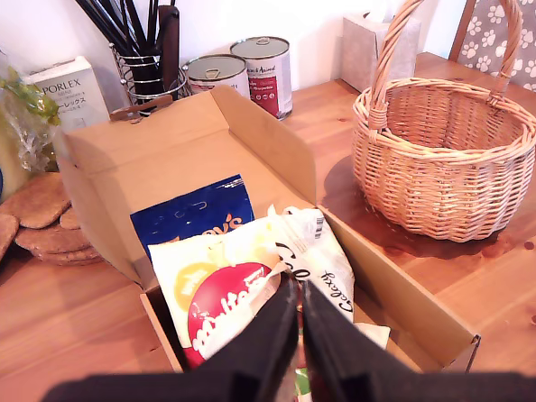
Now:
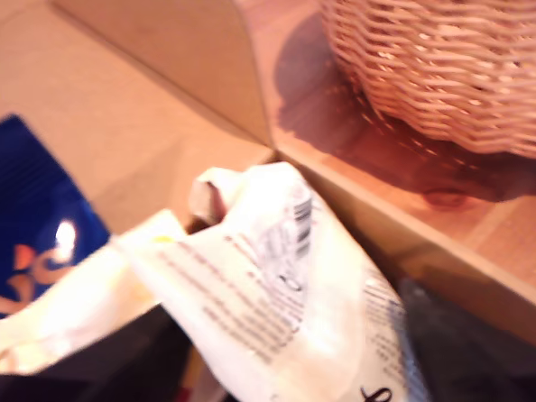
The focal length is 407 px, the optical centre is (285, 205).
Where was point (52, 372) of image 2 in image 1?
on the gripper
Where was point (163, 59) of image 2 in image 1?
[278, 165]
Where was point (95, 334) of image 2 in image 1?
[245, 245]
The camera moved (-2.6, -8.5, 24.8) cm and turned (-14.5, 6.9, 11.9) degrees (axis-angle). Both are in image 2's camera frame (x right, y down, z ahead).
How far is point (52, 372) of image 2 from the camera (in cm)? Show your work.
Match in image 1: it moves with the camera, so can't triangulate
Depth ≈ 8.0 cm
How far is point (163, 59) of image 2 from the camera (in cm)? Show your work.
Match in image 1: (278, 165)
Lens distortion: small
Corrected for the turn = (278, 165) rotated by (14.5, -6.9, -11.9) degrees = (207, 63)
Shift in x = 207 − 163 = 44 px
Pixels from centre = 207 − 285 = -78 px
Depth = (focal length × move right − pixels from centre × move ahead) ÷ shift = (407 × (-2.6) − (-78) × 24.8) ÷ 44 = (-1058.2 − (-1934.4)) ÷ 44 = 876.2 ÷ 44 = 19.9 cm
